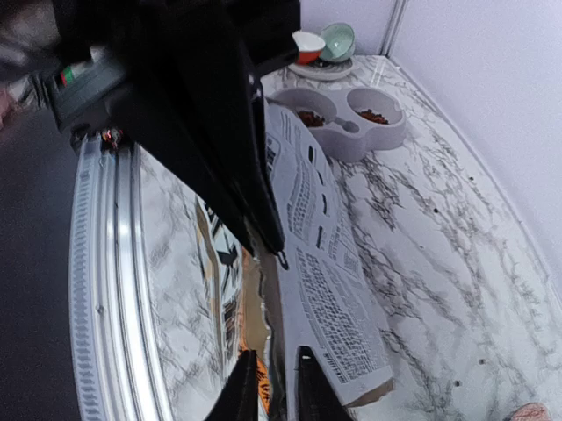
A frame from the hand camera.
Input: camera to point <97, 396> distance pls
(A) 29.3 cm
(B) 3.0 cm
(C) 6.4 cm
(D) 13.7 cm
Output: A
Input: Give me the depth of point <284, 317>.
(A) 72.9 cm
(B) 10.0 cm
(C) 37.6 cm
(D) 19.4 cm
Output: B
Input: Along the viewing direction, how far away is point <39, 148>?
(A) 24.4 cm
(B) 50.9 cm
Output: B
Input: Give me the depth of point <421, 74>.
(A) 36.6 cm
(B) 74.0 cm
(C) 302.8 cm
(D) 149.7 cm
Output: B
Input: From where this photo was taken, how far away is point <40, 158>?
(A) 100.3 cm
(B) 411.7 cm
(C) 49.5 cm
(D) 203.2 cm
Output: C
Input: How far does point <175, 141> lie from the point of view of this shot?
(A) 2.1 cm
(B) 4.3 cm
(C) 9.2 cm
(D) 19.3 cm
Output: C
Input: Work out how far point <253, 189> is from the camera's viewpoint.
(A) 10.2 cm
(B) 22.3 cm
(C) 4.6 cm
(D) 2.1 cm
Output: A
